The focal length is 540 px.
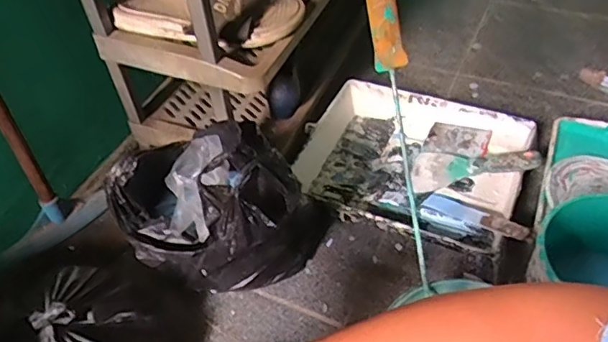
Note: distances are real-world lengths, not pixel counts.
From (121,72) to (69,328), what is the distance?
39.3cm

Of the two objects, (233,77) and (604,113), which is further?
(604,113)

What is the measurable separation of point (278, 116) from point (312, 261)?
0.273 metres

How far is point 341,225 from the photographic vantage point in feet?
2.824

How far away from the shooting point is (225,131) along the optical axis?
695mm

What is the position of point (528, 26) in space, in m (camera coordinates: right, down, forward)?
(0.509, -0.326, 1.213)

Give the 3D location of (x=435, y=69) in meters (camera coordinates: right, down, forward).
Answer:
(0.278, -0.214, 1.128)

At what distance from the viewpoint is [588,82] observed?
1.035 m

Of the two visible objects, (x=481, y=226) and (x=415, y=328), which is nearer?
(x=415, y=328)

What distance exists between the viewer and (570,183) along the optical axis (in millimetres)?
814

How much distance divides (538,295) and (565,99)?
0.838m

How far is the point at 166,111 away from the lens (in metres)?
0.923

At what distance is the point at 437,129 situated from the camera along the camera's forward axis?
94.2 centimetres

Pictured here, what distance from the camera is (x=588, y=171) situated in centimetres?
82.9

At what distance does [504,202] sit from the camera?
80.3 cm

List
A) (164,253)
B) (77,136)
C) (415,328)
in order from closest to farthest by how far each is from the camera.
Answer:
(415,328) → (164,253) → (77,136)

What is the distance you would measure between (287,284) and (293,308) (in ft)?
0.138

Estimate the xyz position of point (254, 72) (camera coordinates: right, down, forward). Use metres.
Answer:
(-0.067, -0.135, 0.731)

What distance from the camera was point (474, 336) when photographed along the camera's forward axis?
12.09 inches

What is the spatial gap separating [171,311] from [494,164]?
0.527 meters

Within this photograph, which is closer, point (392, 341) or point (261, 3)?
point (392, 341)

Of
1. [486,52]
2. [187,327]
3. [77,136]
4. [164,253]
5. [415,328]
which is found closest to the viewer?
[415,328]

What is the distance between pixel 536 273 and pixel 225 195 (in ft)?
1.210
